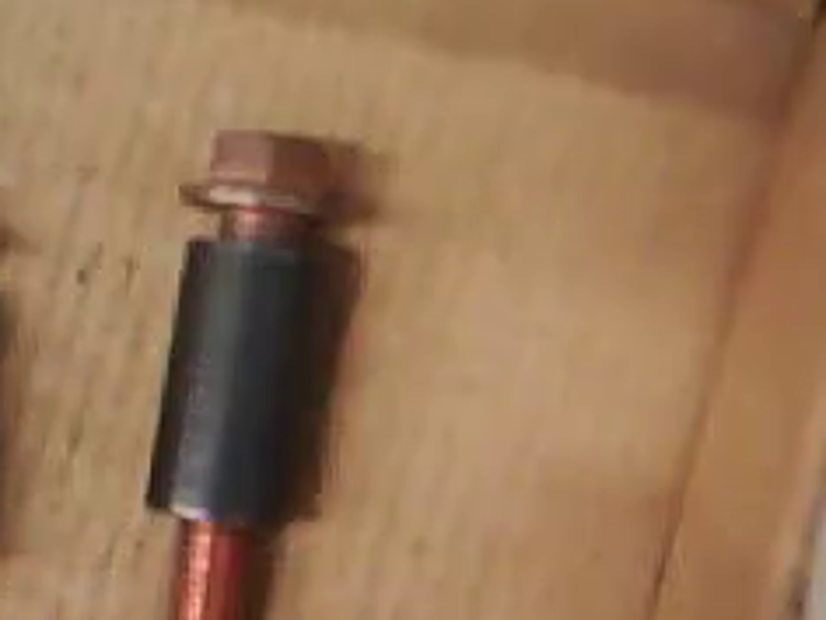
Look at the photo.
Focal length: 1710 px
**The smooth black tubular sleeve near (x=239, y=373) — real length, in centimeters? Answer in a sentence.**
I'd guess 3.5 centimetres.

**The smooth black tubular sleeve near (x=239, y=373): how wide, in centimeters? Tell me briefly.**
About 1.8 centimetres across.

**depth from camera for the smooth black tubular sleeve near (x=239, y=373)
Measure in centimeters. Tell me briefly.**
21.2 centimetres or so.

